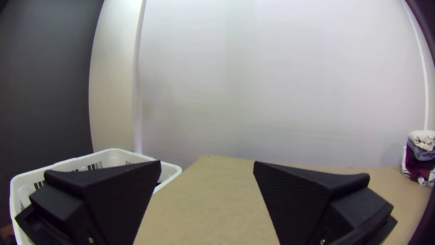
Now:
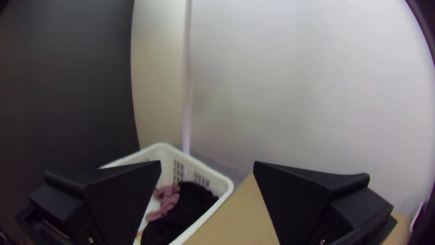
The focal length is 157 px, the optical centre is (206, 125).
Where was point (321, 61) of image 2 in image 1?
[244, 50]
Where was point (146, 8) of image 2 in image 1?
[104, 33]
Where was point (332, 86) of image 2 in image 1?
[258, 67]
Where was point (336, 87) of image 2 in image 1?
[262, 67]
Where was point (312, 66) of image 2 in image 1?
[237, 56]
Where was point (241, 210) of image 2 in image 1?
[188, 185]
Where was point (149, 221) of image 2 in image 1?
hidden
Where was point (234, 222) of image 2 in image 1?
[181, 194]
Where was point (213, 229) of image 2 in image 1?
[157, 202]
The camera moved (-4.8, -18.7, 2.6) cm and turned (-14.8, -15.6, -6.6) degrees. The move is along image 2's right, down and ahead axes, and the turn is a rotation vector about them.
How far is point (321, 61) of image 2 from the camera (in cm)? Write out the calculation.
In image 1: (244, 50)
Lens distortion: too large to triangulate
Estimated depth ~ 37.2 cm
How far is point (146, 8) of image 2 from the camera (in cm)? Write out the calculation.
In image 1: (104, 33)
Lens distortion: too large to triangulate
Estimated depth ~ 70.7 cm
